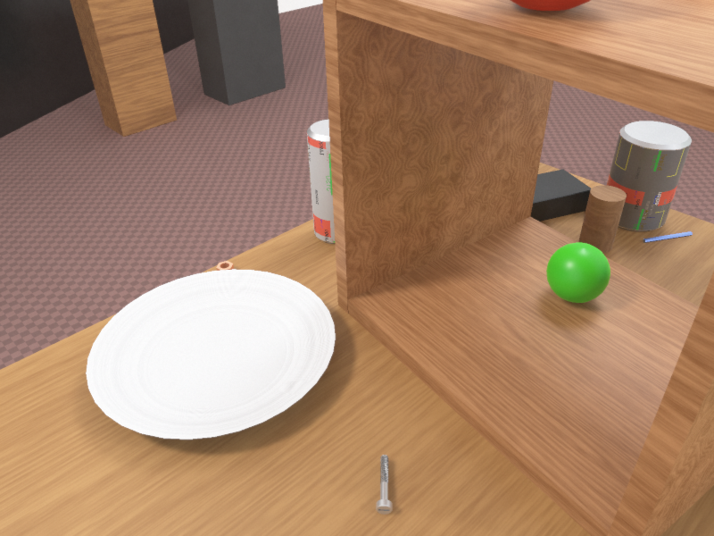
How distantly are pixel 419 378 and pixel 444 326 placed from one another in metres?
0.06

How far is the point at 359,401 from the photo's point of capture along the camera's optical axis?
505 mm

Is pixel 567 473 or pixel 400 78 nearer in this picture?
pixel 567 473

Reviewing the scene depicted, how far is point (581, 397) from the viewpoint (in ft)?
1.57

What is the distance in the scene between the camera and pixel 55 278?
2257 mm

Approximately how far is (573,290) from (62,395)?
0.46m

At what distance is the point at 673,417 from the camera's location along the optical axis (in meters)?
0.31

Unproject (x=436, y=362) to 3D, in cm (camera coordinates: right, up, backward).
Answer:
(6.9, -8.1, -51.6)

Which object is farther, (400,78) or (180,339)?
(180,339)

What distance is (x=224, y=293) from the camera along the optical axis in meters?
0.61

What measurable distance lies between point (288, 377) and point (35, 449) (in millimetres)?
205

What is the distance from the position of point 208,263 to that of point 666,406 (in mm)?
2134

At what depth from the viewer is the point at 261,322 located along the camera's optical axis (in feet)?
1.92

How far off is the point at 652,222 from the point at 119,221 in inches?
91.99

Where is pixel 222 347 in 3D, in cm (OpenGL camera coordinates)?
(-12.4, -7.3, -55.7)

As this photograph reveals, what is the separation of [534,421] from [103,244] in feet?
7.57

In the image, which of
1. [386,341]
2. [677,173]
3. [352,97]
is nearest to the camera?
[352,97]

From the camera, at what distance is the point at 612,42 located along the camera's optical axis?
0.955 ft

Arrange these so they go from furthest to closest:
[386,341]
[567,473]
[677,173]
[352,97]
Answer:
[677,173] > [386,341] > [352,97] > [567,473]

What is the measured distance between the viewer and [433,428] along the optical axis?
1.577 ft

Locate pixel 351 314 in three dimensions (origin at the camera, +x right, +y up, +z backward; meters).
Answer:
(-0.006, -0.045, -0.593)

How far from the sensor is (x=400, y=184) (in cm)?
55.4
